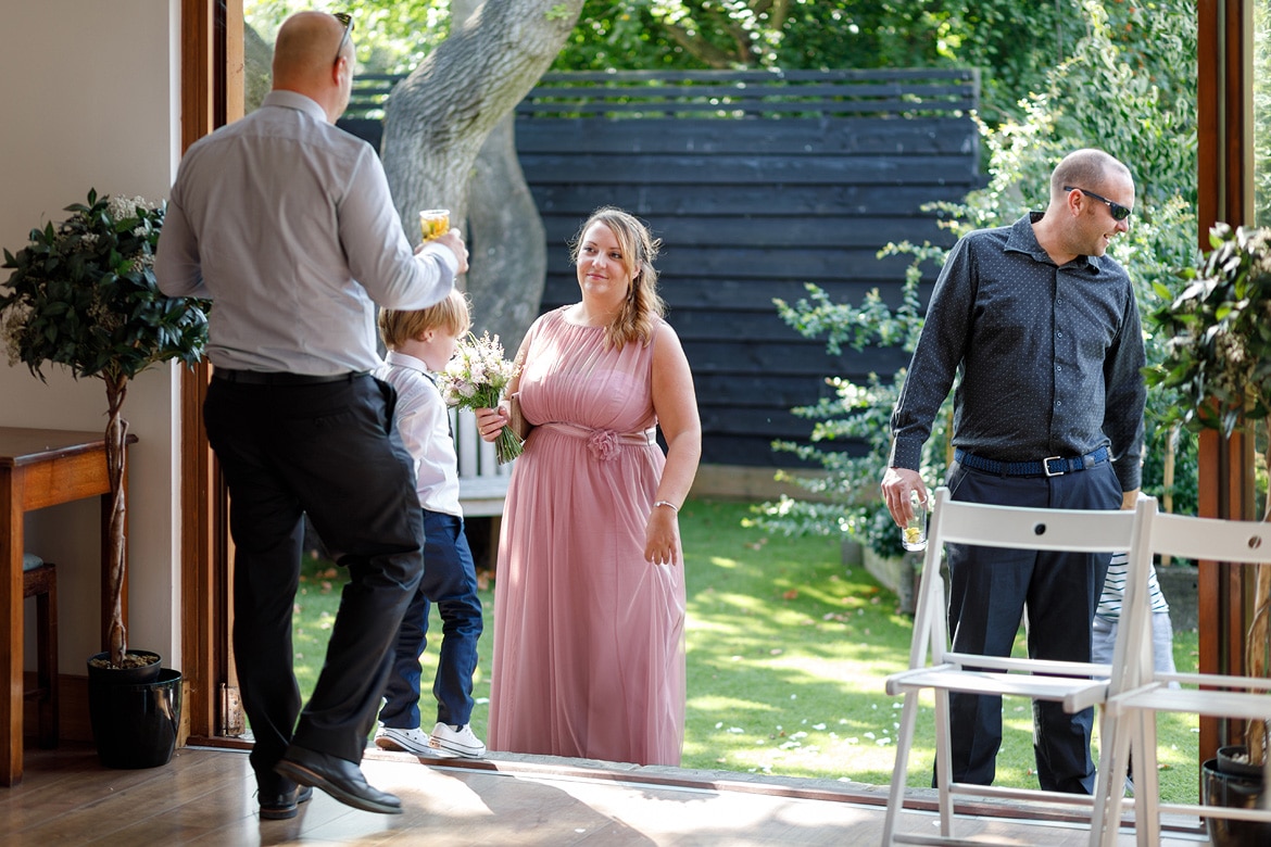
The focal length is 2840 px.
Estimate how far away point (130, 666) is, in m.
7.493
